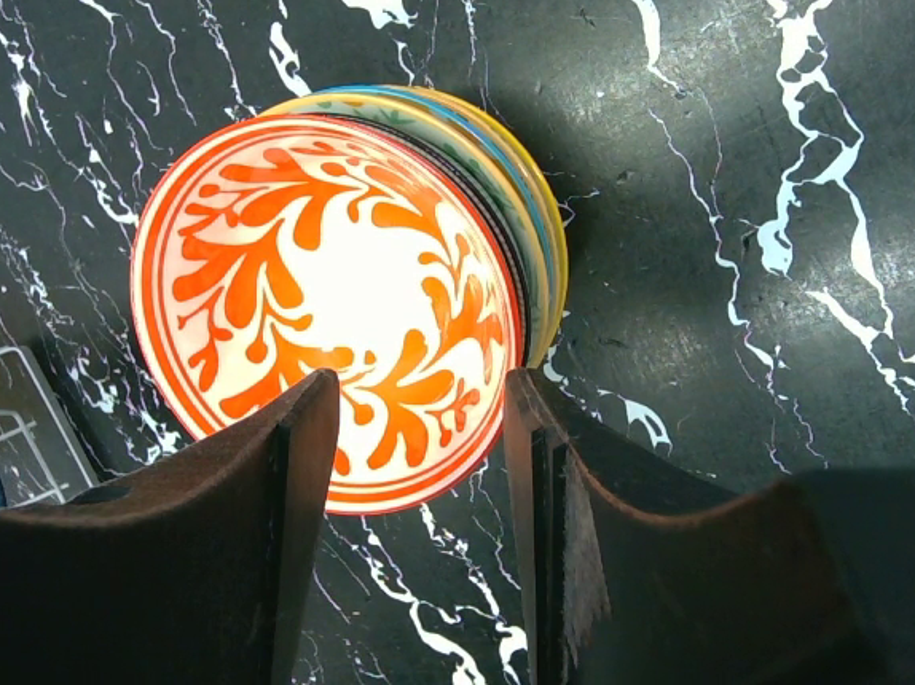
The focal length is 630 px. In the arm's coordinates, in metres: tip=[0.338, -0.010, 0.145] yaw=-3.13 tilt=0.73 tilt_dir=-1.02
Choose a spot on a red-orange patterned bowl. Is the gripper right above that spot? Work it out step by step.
Red-orange patterned bowl: at (327, 311)
Going straight down, the gripper lands at: (481, 332)
Gap right in the image ~ -0.060 m
Gap up in the image ~ -0.003 m
Image right, in the arm's axes = (cos(yaw), sin(yaw)) = (cos(-3.13), sin(-3.13)) = (-1.000, -0.012)
Image up, in the arm's axes = (-sin(yaw), cos(yaw)) = (0.012, -1.000)
Move = gap right * image right + gap up * image up = -0.060 * (-1.000, -0.012) + (-0.003) * (0.012, -1.000) = (0.060, 0.004) m
Target = tip + move = (0.338, -0.010) + (0.060, 0.004) = (0.398, -0.006) m
Distance to move = sqrt(0.060**2 + 0.004**2) = 0.060 m
Lined up (within 0.02 m)? 0.060 >= 0.02, so no
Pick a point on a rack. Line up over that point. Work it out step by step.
Rack: at (7, 413)
Going straight down, the gripper lands at: (481, 332)
Gap right in the image ~ -0.354 m
Gap up in the image ~ -0.123 m
Image right, in the arm's axes = (cos(yaw), sin(yaw)) = (cos(-3.13), sin(-3.13)) = (-1.000, -0.012)
Image up, in the arm's axes = (-sin(yaw), cos(yaw)) = (0.012, -1.000)
Move = gap right * image right + gap up * image up = -0.354 * (-1.000, -0.012) + (-0.123) * (0.012, -1.000) = (0.353, 0.127) m
Target = tip + move = (0.338, -0.010) + (0.353, 0.127) = (0.691, 0.117) m
Distance to move = sqrt(0.353**2 + 0.127**2) = 0.375 m
Lined up to begin with (within 0.02 m)? 0.375 >= 0.02, so no
